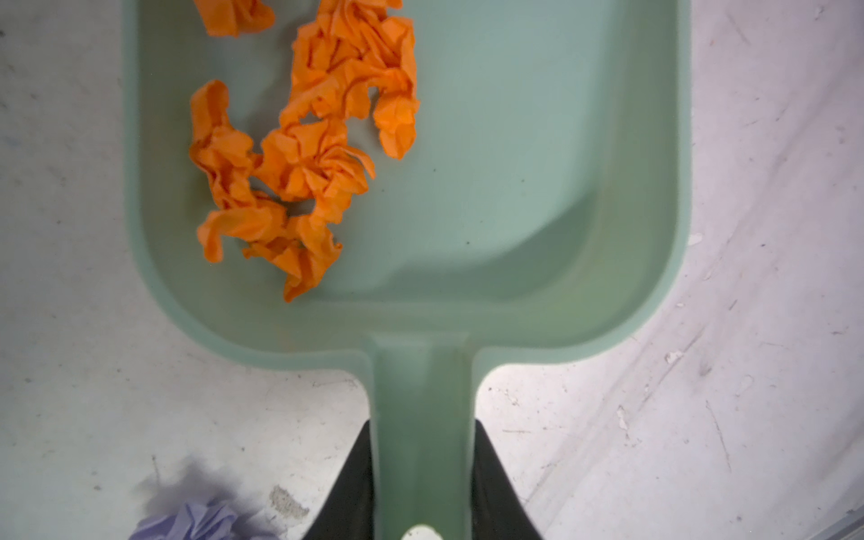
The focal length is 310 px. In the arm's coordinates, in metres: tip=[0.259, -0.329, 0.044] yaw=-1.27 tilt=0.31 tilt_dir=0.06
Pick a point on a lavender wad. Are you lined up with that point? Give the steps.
Lavender wad: pixel (196, 521)
Going straight down, the gripper lands at: (421, 442)
Offset right in the picture ≈ -0.079 m
Offset up in the picture ≈ -0.036 m
Picture right, in the arm's axes = (cos(yaw), sin(yaw)) = (cos(-1.27), sin(-1.27)) = (0.296, -0.955)
Picture up, in the arm's axes = (-sin(yaw), cos(yaw)) = (0.955, 0.296)
Move = offset right · picture right + offset up · picture up = -0.079 · (0.296, -0.955) + (-0.036) · (0.955, 0.296) = (-0.058, 0.065) m
Goal = tip + move = (0.259, -0.329) + (-0.058, 0.065) = (0.201, -0.264) m
Distance to move = √((-0.058)² + 0.065²) = 0.087 m
Lined up (within 0.02 m)? 0.087 ≥ 0.02, so no
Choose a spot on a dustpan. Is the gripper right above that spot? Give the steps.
Dustpan: pixel (491, 163)
Going straight down, the gripper lands at: (421, 442)
Offset right in the picture ≈ 0.025 m
Offset up in the picture ≈ 0.080 m
Picture right, in the arm's axes = (cos(yaw), sin(yaw)) = (cos(-1.27), sin(-1.27)) = (0.296, -0.955)
Picture up, in the arm's axes = (-sin(yaw), cos(yaw)) = (0.955, 0.296)
Move = offset right · picture right + offset up · picture up = 0.025 · (0.296, -0.955) + 0.080 · (0.955, 0.296) = (0.084, 0.000) m
Goal = tip + move = (0.259, -0.329) + (0.084, 0.000) = (0.343, -0.329) m
Distance to move = √(0.084² + 0.000²) = 0.084 m
Lined up (within 0.02 m)? 0.084 ≥ 0.02, so no
